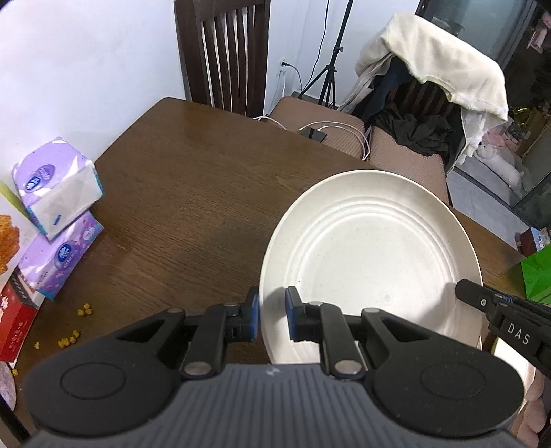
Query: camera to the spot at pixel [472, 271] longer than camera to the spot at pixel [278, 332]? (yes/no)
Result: Yes.
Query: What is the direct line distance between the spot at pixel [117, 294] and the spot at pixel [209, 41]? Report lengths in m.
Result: 0.577 meters.
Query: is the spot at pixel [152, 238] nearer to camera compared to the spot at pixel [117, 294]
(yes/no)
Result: No.
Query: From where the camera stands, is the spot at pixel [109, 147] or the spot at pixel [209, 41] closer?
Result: The spot at pixel [109, 147].
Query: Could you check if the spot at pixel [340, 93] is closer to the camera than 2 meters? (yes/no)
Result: Yes.
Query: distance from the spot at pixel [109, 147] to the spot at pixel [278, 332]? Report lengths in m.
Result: 0.455 meters.
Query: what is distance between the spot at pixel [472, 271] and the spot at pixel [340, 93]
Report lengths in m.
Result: 1.468 meters.
